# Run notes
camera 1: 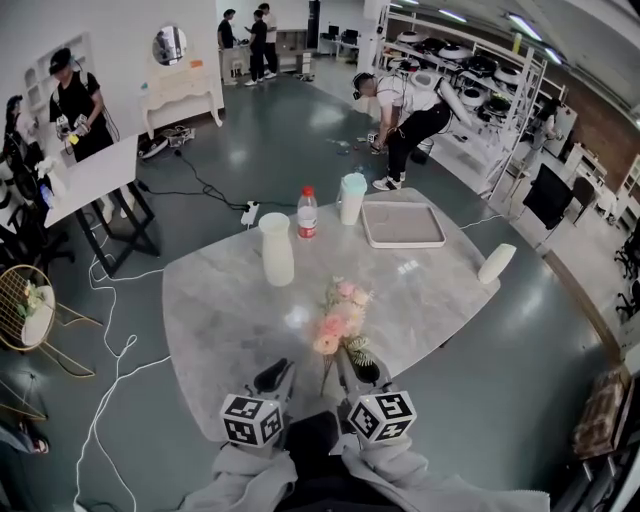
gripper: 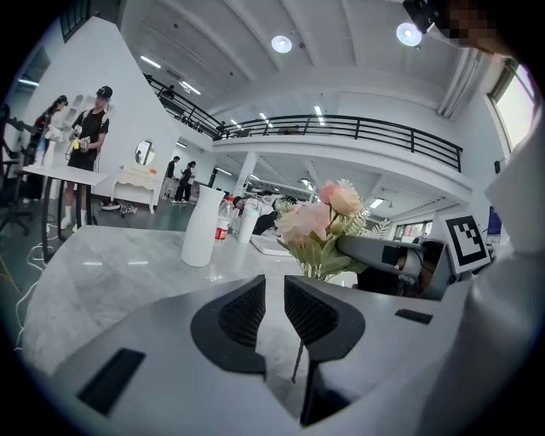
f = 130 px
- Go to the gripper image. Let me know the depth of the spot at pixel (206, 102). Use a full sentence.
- The camera sees the spot at pixel (206, 102) at a depth of 18.5 ft.
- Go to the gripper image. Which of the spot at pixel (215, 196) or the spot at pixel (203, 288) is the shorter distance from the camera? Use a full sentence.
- Between the spot at pixel (215, 196) and the spot at pixel (203, 288), the one more in the foreground is the spot at pixel (203, 288).
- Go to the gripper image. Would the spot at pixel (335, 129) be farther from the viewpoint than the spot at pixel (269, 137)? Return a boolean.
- false
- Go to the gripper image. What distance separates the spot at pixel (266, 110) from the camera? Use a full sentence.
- Along the camera's viewing axis, the spot at pixel (266, 110) is 19.4 ft out.
